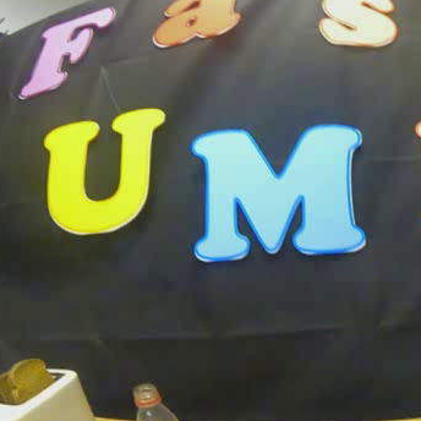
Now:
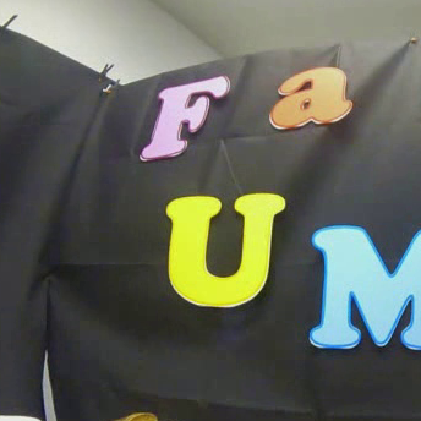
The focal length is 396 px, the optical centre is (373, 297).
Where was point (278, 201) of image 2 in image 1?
[158, 115]
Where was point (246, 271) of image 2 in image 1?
[125, 190]
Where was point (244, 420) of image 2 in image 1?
[135, 352]
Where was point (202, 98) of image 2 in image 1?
[85, 30]
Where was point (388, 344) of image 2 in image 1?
[280, 251]
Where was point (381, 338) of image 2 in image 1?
[271, 245]
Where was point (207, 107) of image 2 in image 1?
[90, 37]
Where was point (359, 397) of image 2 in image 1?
[253, 313]
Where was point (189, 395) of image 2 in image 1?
[76, 334]
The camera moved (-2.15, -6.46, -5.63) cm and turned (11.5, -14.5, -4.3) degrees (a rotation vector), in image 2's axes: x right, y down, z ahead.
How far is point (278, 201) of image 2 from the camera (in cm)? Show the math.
In image 1: (158, 115)
Lens distortion: too large to triangulate
Depth by eye ≈ 90.3 cm
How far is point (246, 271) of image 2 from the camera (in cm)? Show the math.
In image 1: (125, 190)
Lens distortion: too large to triangulate
Depth by eye ≈ 89.8 cm
